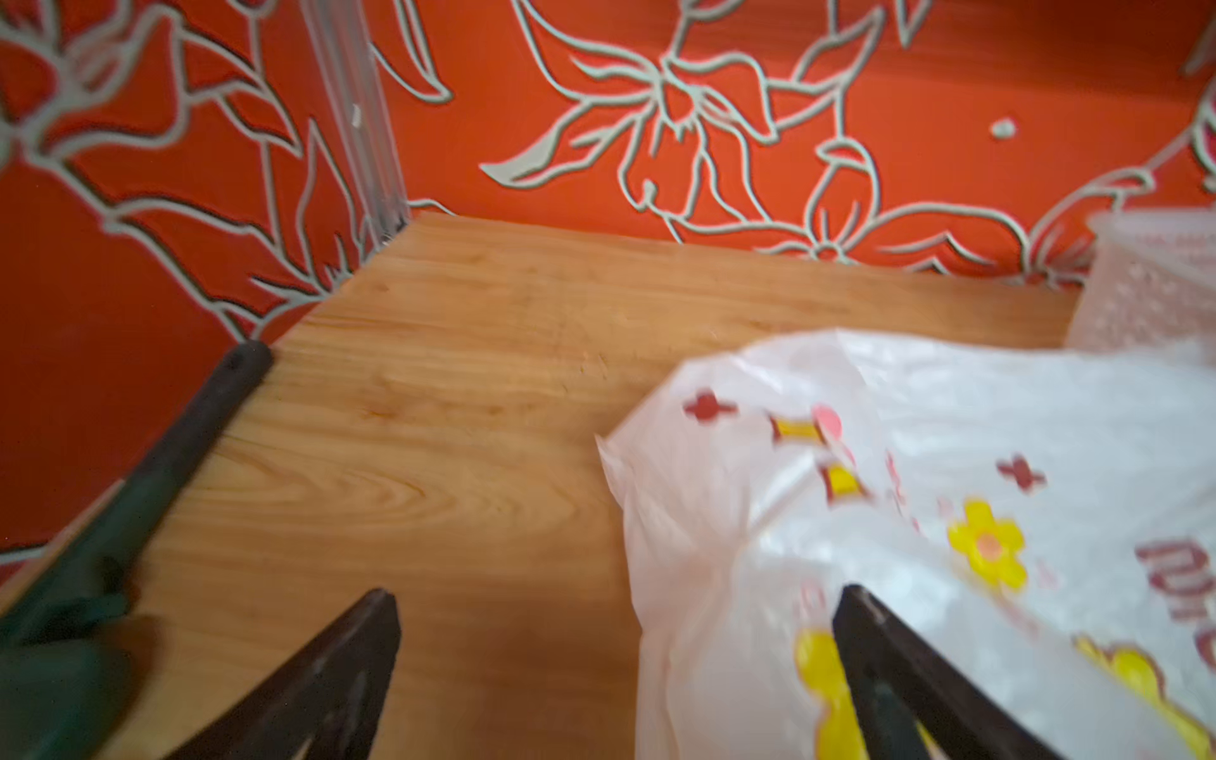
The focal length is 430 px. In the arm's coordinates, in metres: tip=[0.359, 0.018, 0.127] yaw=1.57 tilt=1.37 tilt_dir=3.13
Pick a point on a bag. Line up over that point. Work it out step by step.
Bag: pixel (795, 500)
Spot straight below the gripper: (594, 745)
Gap right in the picture: about 0.052 m
Gap up in the picture: about 0.031 m
Picture right, in the arm's axes = (cos(yaw), sin(yaw)) = (cos(1.57), sin(1.57)) = (0.001, 1.000)
Picture up, in the arm's axes = (-sin(yaw), cos(yaw)) = (-1.000, 0.001)
Move = gap right * picture right + gap up * picture up = 0.052 * (0.001, 1.000) + 0.031 * (-1.000, 0.001) = (-0.031, 0.052) m
Target = tip + move = (0.359, 0.018) + (-0.031, 0.052) = (0.328, 0.070) m
Length of the move = sqrt((-0.031)^2 + 0.052^2) = 0.061 m
Lined up to begin with (within 0.02 m)? 0.061 >= 0.02, so no
